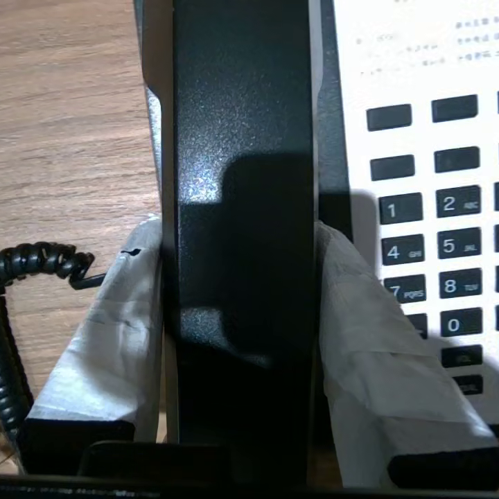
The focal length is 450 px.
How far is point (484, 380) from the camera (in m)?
0.173
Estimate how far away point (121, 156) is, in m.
0.216
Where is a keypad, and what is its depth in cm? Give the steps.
Location: (457, 199)
Opposite edges: (437, 203), (479, 199)
Apparent size = √((479 - 437)² + (203 - 199)²) = 42 px
True size ≈ 1.6 cm
Distance = focal length × true size / apparent size = 450 × 1.6 / 42 = 17.1 cm
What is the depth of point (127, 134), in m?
0.216
